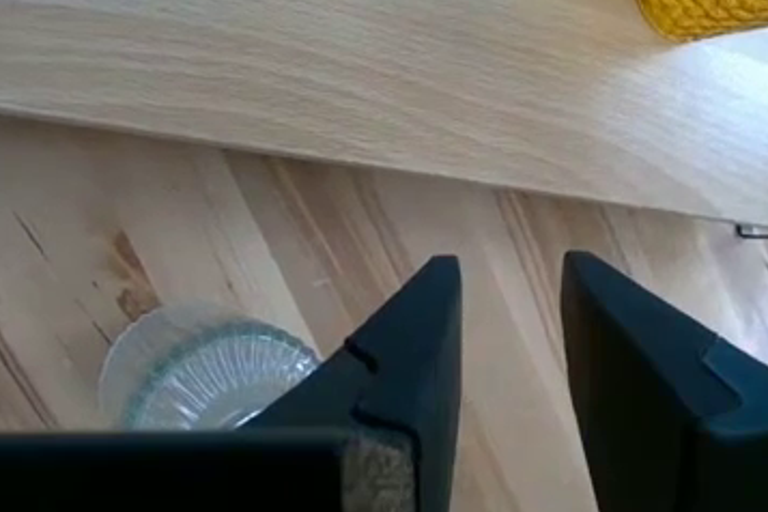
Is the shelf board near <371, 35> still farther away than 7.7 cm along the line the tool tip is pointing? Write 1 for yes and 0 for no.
1
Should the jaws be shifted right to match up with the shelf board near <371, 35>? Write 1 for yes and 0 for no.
0
